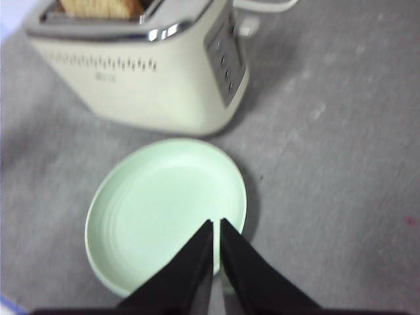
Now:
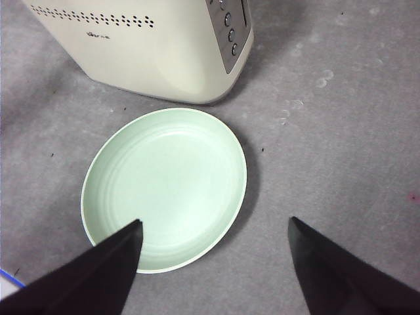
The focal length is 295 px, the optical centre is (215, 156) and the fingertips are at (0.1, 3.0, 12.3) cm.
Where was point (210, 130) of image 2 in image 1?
[211, 160]
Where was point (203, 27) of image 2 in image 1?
[201, 69]
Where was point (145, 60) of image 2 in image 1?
[148, 98]
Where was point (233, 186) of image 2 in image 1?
[233, 213]
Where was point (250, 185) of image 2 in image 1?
[250, 212]
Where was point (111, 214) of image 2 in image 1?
[114, 241]
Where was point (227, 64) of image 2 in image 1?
[224, 100]
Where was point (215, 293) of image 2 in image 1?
out of view
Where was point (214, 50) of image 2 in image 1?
[212, 88]
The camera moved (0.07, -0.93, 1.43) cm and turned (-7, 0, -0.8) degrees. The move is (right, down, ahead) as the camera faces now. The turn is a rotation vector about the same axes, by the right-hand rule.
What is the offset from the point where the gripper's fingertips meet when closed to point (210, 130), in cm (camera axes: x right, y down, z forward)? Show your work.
Match in image 1: (211, 160)
Lens distortion: small
Without the rotation = (211, 160) rotated by (7, 0, 0.8) degrees = (211, 124)
Parallax in y = 124 - 130 = -6 px, too small to triangulate
Depth ≈ 37.0 cm
Right of the camera = (x - centre x) × depth / focal length = (210 - 215) × 37.0 / 295 = -0.6 cm
Down from the camera = (y - centre y) × depth / focal length = (130 - 156) × 37.0 / 295 = -3.3 cm
From the fingertips = (right, down, depth) - fingertips = (-0.6, -3.3, 37.0) - (0.1, 3.0, 12.3) = (-0.7, -6.3, 24.7) cm
Between the fingers? no
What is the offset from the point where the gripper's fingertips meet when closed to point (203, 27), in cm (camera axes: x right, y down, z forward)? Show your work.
Match in image 1: (201, 69)
Lens distortion: small
Without the rotation = (201, 69) rotated by (7, 0, 0.8) degrees = (202, 28)
Parallax in x = 202 - 203 = -1 px, too small to triangulate
Depth ≈ 29.1 cm
Right of the camera = (x - centre x) × depth / focal length = (203 - 215) × 29.1 / 295 = -1.2 cm
Down from the camera = (y - centre y) × depth / focal length = (27 - 156) × 29.1 / 295 = -12.7 cm
From the fingertips = (right, down, depth) - fingertips = (-1.2, -12.7, 29.1) - (0.1, 3.0, 12.3) = (-1.3, -15.7, 16.8) cm
Between the fingers? no
